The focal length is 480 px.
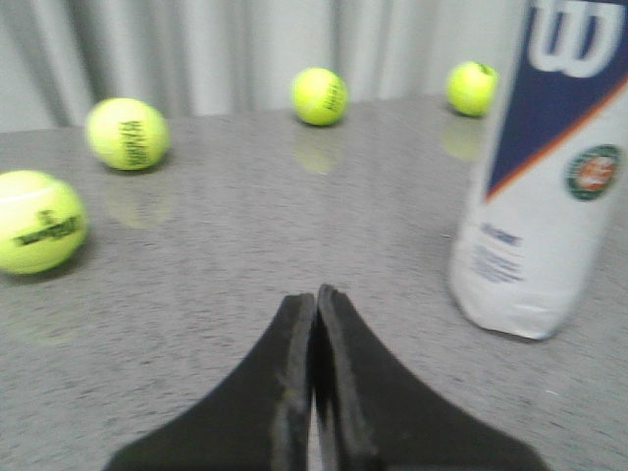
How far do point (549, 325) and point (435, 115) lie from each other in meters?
0.410

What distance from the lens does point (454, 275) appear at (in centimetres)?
30.4

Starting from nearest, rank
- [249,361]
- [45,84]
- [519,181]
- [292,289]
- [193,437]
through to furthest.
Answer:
1. [193,437]
2. [249,361]
3. [519,181]
4. [292,289]
5. [45,84]

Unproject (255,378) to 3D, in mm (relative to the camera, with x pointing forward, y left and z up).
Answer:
(79, 10, -27)

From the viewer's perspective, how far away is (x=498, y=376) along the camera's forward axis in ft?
0.871

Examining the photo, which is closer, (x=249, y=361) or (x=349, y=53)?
(x=249, y=361)

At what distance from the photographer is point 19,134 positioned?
538 mm

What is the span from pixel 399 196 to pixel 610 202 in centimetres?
21.7

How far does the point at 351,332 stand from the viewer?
9.7 cm

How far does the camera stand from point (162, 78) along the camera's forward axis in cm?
59.2

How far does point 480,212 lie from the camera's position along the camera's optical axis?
266mm

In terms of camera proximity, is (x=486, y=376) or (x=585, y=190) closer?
(x=585, y=190)

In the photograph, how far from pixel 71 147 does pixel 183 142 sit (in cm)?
11.5

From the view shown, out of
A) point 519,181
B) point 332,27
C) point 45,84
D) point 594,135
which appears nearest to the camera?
point 594,135

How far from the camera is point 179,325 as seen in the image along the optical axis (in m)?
0.293

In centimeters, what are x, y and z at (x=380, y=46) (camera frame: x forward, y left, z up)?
(65.3, -8.8, 22.6)

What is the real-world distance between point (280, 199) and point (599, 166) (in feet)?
0.865

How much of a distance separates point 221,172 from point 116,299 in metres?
0.194

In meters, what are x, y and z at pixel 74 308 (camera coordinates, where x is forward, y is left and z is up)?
(0.303, 0.150, -0.059)

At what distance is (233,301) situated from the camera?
0.311 m

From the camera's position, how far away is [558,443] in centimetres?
23.3

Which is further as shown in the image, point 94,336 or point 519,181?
point 94,336
